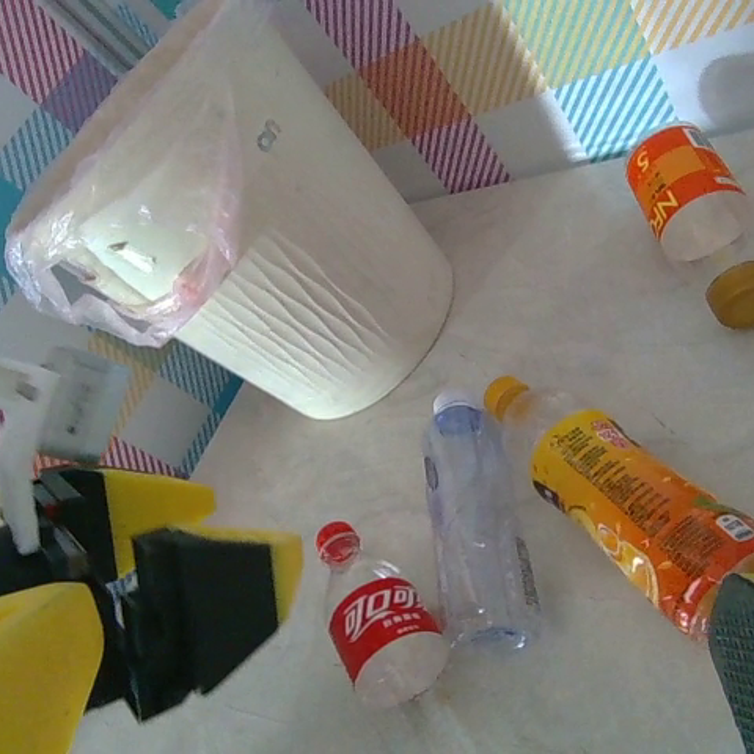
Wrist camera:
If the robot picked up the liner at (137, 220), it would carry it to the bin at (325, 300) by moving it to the right in the frame.
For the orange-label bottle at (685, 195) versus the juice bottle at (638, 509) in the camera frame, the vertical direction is up.
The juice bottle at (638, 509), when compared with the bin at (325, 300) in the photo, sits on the right.
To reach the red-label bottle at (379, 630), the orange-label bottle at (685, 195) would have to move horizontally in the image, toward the left.
